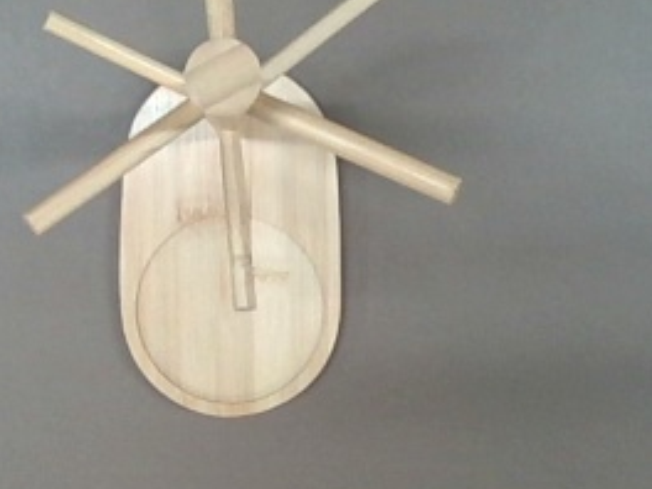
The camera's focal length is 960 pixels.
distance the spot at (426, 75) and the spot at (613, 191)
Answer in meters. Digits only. 0.139
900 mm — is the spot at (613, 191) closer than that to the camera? yes
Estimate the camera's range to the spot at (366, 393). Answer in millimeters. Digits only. 621
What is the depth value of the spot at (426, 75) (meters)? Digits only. 0.607
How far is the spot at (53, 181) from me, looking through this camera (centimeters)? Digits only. 59.0
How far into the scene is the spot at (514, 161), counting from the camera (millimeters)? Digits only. 616
